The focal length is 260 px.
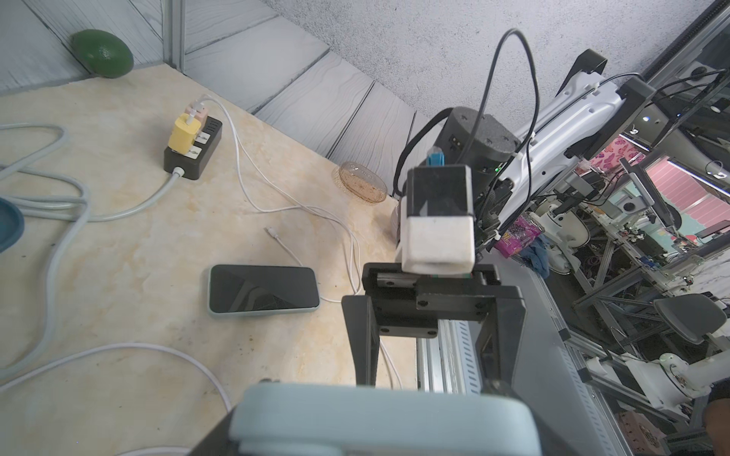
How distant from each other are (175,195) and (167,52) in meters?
0.42

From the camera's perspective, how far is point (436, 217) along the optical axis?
10.5 centimetres

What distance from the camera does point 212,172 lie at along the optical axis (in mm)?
446

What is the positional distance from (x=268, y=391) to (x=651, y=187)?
844mm

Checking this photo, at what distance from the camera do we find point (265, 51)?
59.2 centimetres

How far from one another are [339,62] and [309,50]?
0.07 m

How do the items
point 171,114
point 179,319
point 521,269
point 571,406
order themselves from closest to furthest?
point 179,319 → point 171,114 → point 571,406 → point 521,269

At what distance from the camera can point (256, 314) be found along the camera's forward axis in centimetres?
33.5

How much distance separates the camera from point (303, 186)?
21.64 inches

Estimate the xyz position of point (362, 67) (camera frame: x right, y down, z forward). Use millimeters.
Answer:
(-24, -393, 620)

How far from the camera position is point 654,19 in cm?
53.3

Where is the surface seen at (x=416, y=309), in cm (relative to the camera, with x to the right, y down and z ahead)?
(3.4, 5.1, 20.1)

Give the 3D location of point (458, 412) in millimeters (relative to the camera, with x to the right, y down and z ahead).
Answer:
(20, 39, 61)

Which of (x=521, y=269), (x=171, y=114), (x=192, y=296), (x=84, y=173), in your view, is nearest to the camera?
(x=192, y=296)

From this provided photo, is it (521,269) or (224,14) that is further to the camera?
(521,269)

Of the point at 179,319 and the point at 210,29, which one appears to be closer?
the point at 179,319

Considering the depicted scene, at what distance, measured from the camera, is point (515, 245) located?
85.4 cm

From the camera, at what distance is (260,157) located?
1.766 feet

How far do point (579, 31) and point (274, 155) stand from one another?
711 millimetres

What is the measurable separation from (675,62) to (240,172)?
3.053 ft

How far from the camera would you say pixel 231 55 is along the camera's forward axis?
23.34 inches

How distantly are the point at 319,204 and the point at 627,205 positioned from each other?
0.82m

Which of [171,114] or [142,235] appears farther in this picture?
[171,114]
